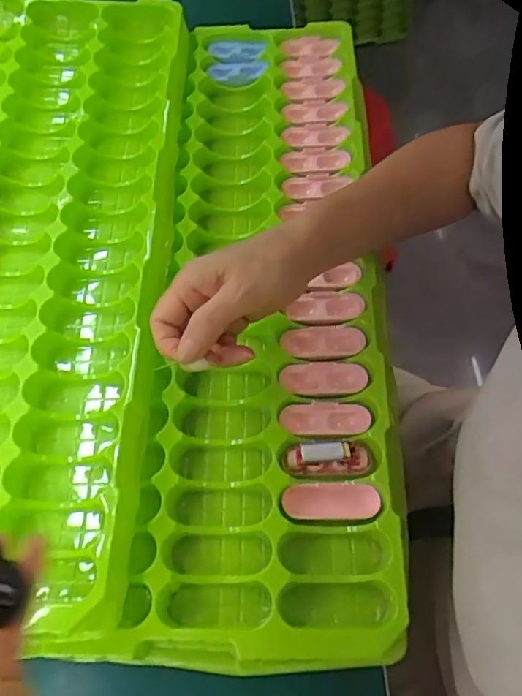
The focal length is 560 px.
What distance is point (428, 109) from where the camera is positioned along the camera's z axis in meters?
1.427

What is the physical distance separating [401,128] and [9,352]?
125.5 centimetres

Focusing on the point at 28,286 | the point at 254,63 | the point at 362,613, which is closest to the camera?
the point at 362,613

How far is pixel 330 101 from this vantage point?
54.6cm

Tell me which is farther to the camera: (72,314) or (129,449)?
(72,314)

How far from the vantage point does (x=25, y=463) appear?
1.241ft

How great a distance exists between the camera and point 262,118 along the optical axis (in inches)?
21.22

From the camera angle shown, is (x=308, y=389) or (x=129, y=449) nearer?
(x=129, y=449)

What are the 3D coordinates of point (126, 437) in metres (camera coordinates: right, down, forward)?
(-0.089, 0.060, 0.371)

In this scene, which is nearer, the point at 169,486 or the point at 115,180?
the point at 169,486

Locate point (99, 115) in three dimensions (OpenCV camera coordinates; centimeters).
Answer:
(-15.0, -21.5, 51.6)

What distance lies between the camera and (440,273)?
3.862 ft

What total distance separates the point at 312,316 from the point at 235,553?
0.620 ft

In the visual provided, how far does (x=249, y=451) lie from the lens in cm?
41.1

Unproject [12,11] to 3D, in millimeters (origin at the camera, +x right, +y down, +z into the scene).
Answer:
(-252, -341, 564)

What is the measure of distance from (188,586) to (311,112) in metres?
0.435

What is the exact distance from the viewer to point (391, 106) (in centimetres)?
147.2

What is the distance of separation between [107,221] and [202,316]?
0.193m

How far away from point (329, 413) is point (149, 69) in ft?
1.282

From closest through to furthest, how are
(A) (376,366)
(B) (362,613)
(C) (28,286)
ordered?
(B) (362,613)
(A) (376,366)
(C) (28,286)

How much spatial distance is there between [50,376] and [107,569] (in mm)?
148

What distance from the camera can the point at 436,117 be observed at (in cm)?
142.2

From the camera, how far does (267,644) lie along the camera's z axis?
13.11 inches
